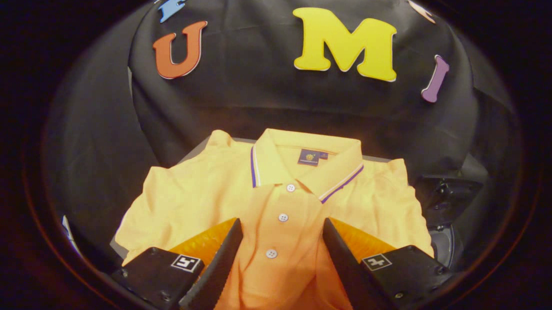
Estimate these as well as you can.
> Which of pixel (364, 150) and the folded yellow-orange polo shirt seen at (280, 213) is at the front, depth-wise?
The folded yellow-orange polo shirt seen at (280, 213)
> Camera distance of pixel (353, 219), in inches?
Approx. 5.6 inches
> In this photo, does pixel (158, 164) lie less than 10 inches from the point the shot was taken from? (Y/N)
N
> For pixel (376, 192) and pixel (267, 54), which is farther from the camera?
Pixel (267, 54)
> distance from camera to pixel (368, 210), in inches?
Approx. 5.8 inches
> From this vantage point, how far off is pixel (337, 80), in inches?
Approx. 18.3 inches
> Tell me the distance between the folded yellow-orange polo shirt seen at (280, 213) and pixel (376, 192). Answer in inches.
Approx. 5.0 inches
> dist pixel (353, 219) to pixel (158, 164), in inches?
Approx. 40.7 inches
